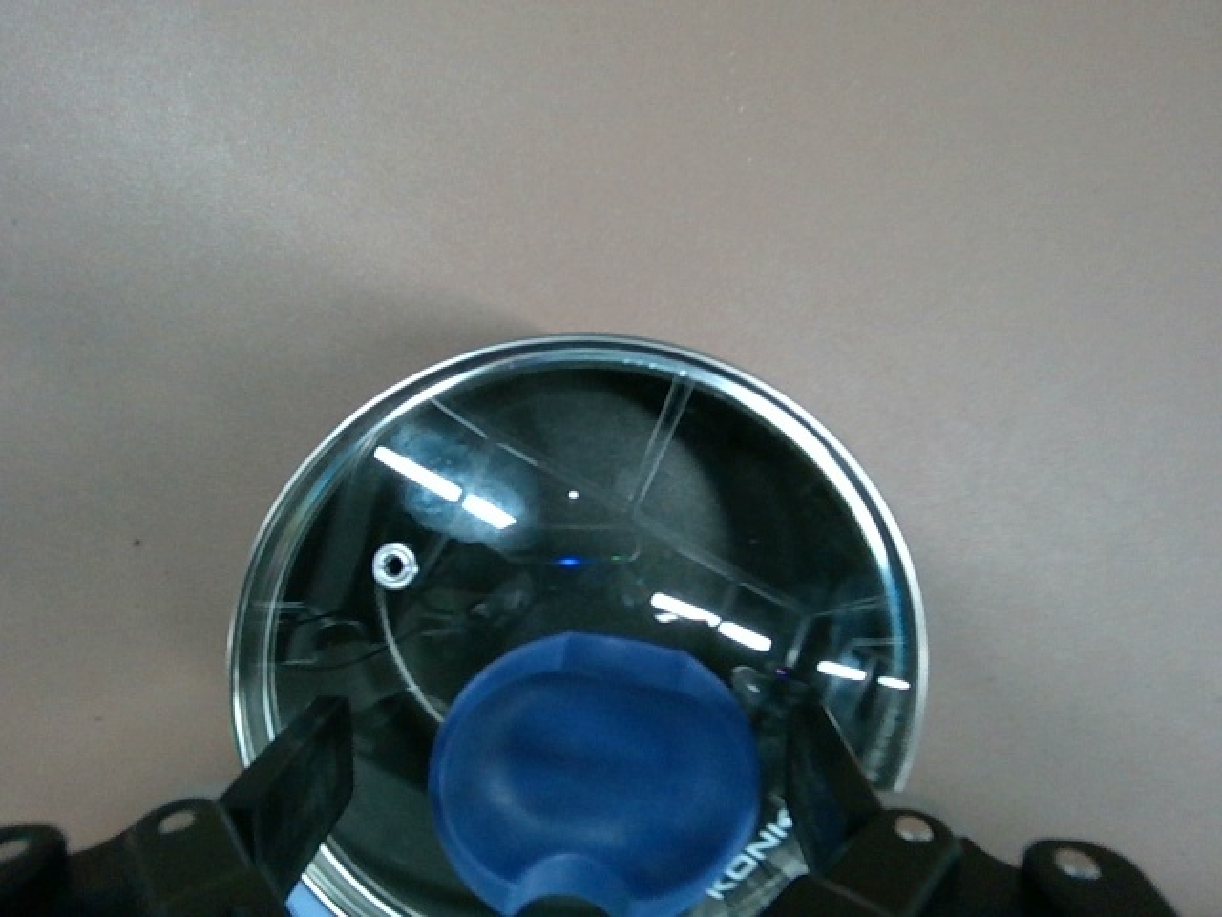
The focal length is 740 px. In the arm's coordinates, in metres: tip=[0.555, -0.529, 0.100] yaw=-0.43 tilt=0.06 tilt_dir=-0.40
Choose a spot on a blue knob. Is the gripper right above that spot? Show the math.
Blue knob: at (590, 763)
Spot straight below the gripper: (570, 746)
Error right in the picture ≈ 0.005 m
Error up in the picture ≈ 0.011 m (measured in the arm's xy plane; from this camera angle, the point appears below the landing spot)
Picture right, in the arm's axes = (cos(yaw), sin(yaw)) = (cos(-0.43), sin(-0.43)) = (0.909, -0.417)
Picture up, in the arm's axes = (-sin(yaw), cos(yaw)) = (0.417, 0.909)
Move = error right × picture right + error up × picture up = 0.005 × (0.909, -0.417) + 0.011 × (0.417, 0.909) = (0.009, 0.008) m
New position = tip + move = (0.555, -0.529) + (0.009, 0.008) = (0.564, -0.521) m
Length of the move = √(0.009² + 0.008²) = 0.012 m
Lined up (within 0.02 m)? 0.012 < 0.02, so yes
